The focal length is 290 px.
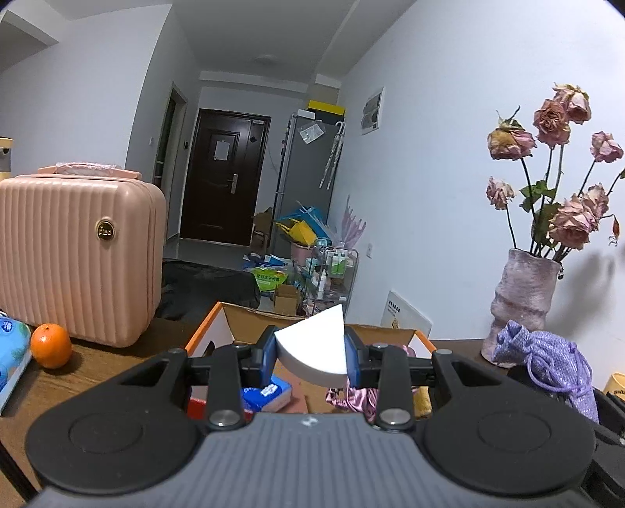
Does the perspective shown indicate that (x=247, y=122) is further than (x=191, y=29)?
Yes

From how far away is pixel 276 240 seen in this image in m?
2.934

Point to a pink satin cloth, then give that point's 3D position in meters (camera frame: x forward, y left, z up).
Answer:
[354, 399], at (0.256, -0.041, -0.132)

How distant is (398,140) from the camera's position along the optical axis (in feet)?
5.289

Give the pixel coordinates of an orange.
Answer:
(51, 346)

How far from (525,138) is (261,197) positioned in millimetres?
4476

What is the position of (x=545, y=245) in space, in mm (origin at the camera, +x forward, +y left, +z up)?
(414, -437, 30)

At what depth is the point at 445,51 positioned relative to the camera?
108.2 cm

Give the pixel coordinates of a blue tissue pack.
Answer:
(270, 395)

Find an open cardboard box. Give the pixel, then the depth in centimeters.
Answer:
[213,332], 36.9 centimeters

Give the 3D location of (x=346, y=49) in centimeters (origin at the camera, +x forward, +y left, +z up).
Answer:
(240.1, -35.9, 216.6)

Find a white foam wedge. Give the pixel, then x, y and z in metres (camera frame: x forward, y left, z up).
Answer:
(316, 348), at (0.126, -0.003, -0.039)

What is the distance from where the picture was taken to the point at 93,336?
31.6 centimetres

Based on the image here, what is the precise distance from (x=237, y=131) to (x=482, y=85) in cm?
401.1

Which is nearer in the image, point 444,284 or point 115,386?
point 115,386

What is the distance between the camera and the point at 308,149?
2784mm

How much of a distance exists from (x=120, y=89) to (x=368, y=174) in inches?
90.35

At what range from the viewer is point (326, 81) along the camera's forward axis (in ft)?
10.454

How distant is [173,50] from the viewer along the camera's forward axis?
7.411ft

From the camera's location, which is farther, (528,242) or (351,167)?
(351,167)

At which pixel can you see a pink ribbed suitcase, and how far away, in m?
(74, 258), 0.287 m

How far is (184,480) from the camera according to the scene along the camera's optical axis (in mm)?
37

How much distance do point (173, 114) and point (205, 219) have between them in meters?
1.770
